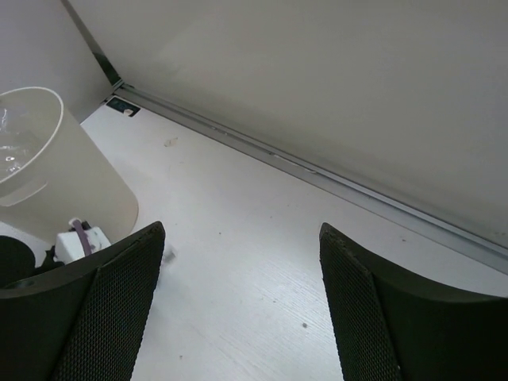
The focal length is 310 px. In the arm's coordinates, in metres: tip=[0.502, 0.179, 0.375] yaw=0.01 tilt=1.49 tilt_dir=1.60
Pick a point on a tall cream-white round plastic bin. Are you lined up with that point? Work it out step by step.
Tall cream-white round plastic bin: at (69, 182)
Going straight down, the gripper lands at: (292, 346)
Gap right in the picture ≈ -0.283 m
Gap up in the picture ≈ 0.182 m
Picture right, in the arm's axes = (cos(yaw), sin(yaw)) = (cos(0.01), sin(0.01)) = (1.000, 0.010)
Picture up, in the arm's axes = (-sin(yaw), cos(yaw)) = (-0.010, 1.000)
Move = gap right · picture right + gap up · picture up = -0.283 · (1.000, 0.010) + 0.182 · (-0.010, 1.000) = (-0.285, 0.179) m
Target = tip + move = (0.502, 0.179) + (-0.285, 0.179) = (0.217, 0.358) m
Distance to move = √((-0.285)² + 0.179²) = 0.337 m
Lined up (within 0.02 m)? 0.337 ≥ 0.02, so no
